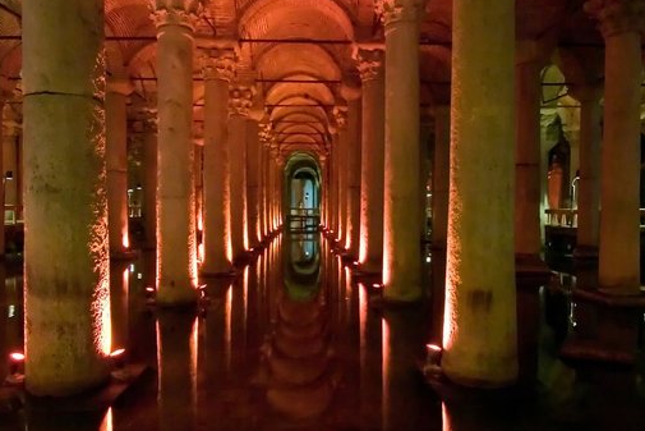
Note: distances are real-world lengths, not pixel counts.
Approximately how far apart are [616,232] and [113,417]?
828cm

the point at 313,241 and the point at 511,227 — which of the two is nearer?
the point at 511,227

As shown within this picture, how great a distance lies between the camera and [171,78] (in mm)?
8312

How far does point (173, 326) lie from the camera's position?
304 inches

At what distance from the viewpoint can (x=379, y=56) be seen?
12451mm

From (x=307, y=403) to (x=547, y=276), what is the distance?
30.4 ft

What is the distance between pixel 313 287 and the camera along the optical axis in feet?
37.9

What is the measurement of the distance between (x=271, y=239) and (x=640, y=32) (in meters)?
18.8

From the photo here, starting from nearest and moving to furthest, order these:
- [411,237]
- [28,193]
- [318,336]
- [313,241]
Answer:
[28,193]
[318,336]
[411,237]
[313,241]

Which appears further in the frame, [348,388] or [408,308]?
[408,308]

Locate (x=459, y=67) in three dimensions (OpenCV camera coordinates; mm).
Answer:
(1234, -1346, 4988)

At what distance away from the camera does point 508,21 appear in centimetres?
489

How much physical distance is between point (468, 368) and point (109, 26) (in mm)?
13774

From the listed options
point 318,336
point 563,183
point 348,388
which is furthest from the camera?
point 563,183

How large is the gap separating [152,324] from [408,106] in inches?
199

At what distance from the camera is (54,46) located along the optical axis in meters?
4.26

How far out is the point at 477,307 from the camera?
5.00 meters

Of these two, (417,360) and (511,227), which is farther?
(417,360)

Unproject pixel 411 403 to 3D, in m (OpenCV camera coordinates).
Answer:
(0.78, 1.64, 4.93)

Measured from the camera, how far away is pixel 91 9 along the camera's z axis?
4.51 metres

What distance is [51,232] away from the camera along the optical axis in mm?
4395

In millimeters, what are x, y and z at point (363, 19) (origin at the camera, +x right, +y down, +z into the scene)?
(933, -4498, 12512)

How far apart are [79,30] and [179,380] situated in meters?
3.38
